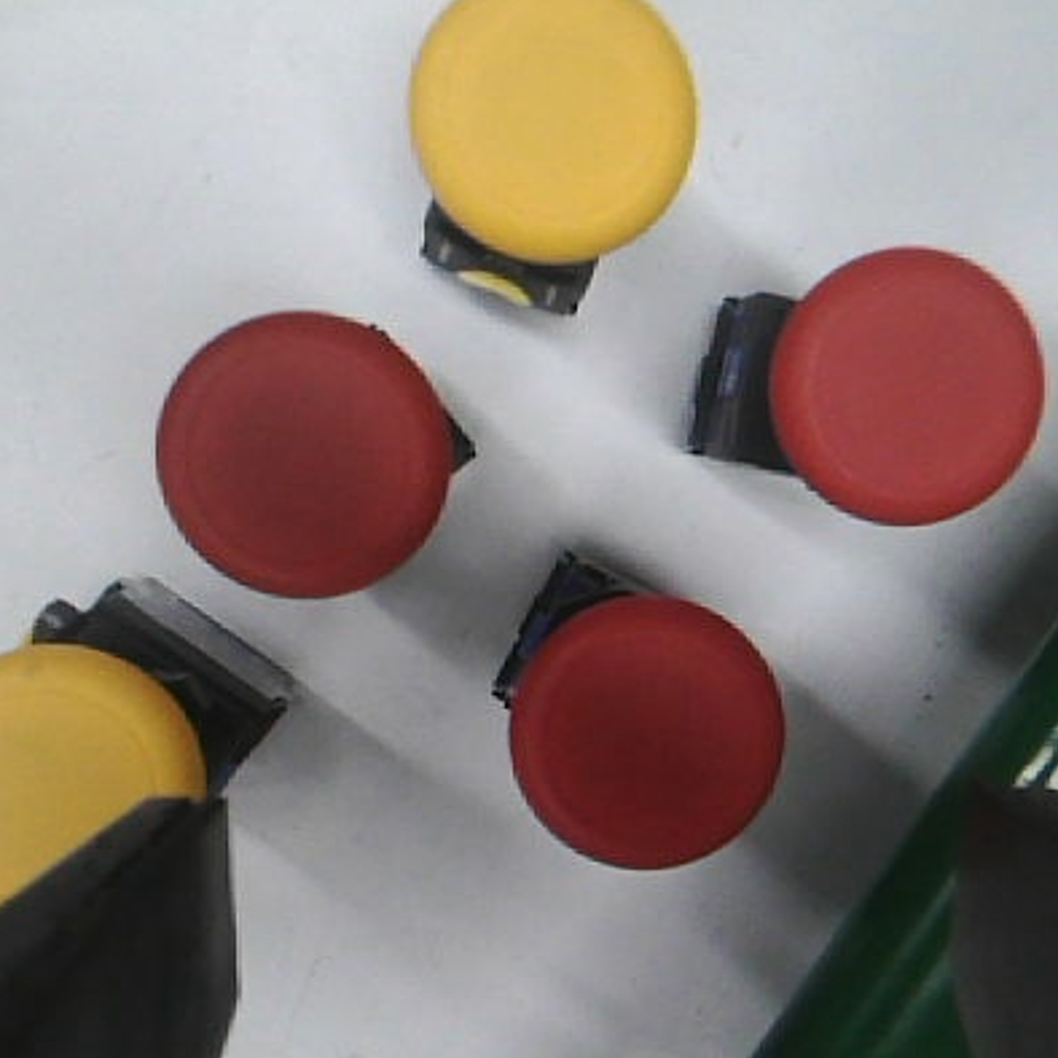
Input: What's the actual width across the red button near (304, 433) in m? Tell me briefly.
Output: For the red button near (304, 433), the width is 0.038 metres.
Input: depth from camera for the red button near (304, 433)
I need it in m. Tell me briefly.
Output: The distance between the lens and the red button near (304, 433) is 0.173 metres.
